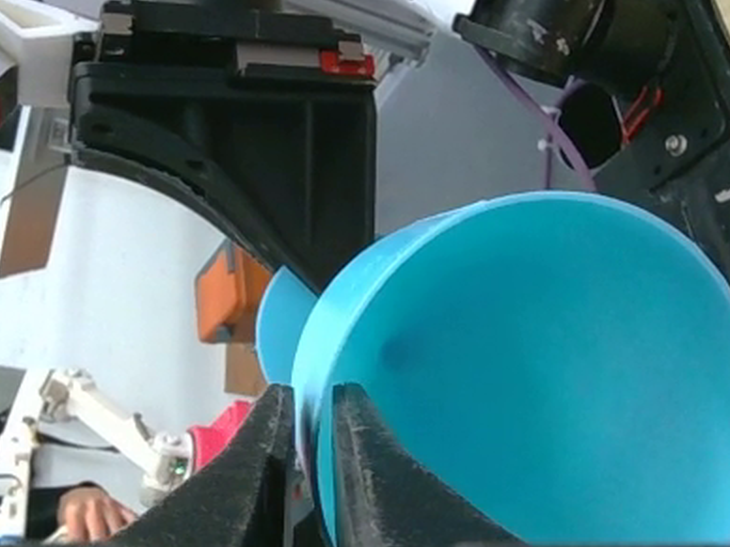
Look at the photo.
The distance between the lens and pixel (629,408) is 6 in.
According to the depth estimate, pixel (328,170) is 11 in from the camera.
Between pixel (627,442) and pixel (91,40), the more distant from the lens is pixel (91,40).
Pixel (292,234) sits 11 in from the camera.
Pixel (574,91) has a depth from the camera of 26 in.
